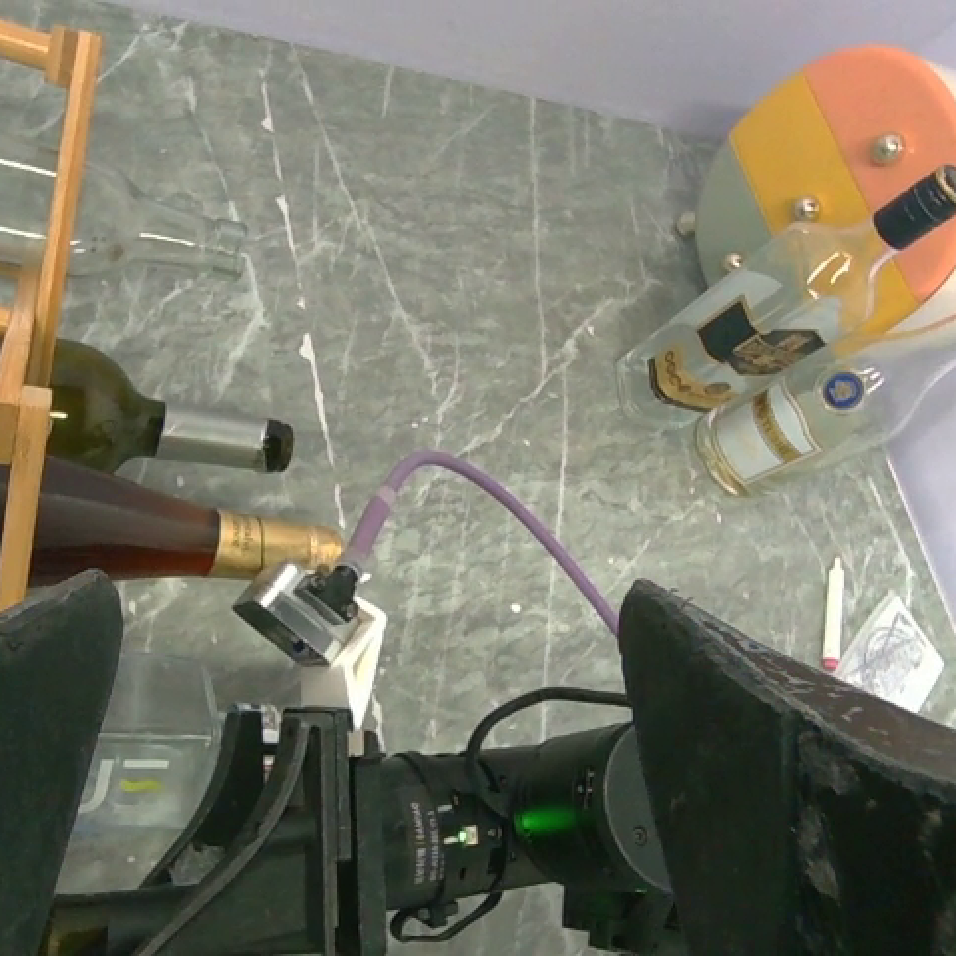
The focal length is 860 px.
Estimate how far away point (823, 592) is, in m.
0.731
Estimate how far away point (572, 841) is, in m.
0.300
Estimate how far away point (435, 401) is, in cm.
62.3
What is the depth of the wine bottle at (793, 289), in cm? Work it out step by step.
Physical span ≈ 7.9 cm
Edge pixels: (767, 243), (824, 343)
Span in the image = √((824 − 767)² + (343 − 243)²) = 115 px
Depth = focal length × physical span ÷ span in the image = 860 × 7.9 ÷ 115 = 59.1 cm
